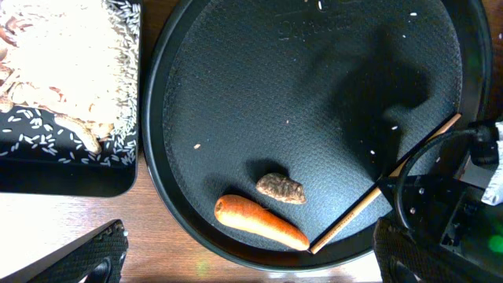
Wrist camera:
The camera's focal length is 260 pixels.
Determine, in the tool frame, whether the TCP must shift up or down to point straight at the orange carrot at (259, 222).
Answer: down
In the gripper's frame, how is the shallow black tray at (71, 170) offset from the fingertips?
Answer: 17.0 centimetres left, 5.6 centimetres down and 13.1 centimetres forward
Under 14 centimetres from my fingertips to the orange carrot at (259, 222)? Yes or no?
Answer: no
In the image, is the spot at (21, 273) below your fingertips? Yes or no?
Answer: yes
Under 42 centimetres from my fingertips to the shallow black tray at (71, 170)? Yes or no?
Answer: yes
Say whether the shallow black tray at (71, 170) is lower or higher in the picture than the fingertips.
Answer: higher
